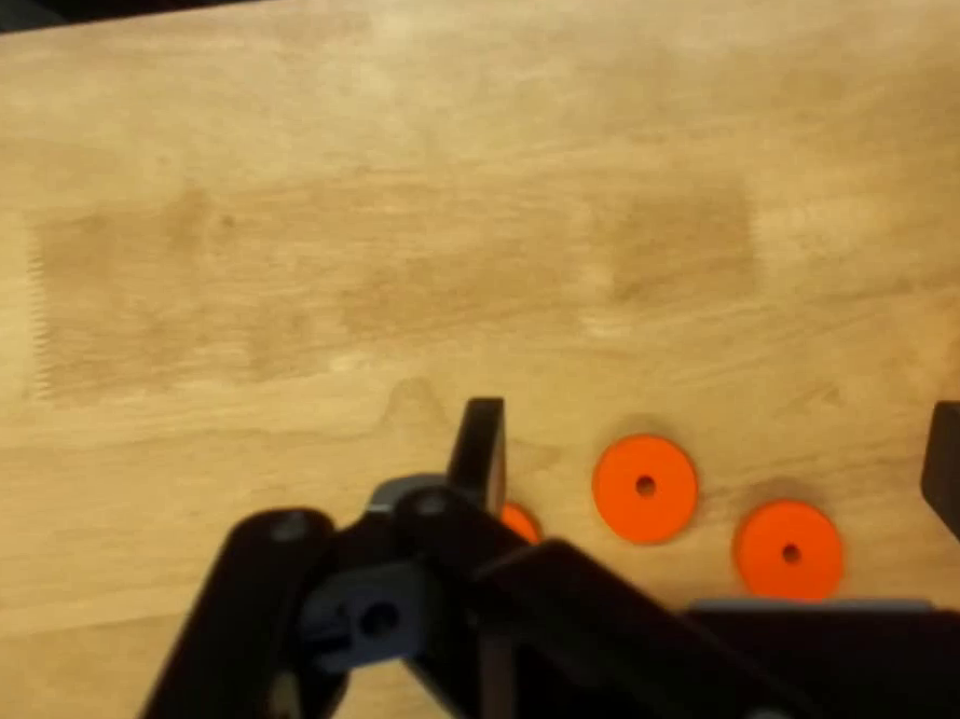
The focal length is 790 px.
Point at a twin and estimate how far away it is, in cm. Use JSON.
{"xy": [790, 528], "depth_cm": 27.6}
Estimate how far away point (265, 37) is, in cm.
30.8
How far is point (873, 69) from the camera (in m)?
0.307
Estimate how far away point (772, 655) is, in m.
0.086
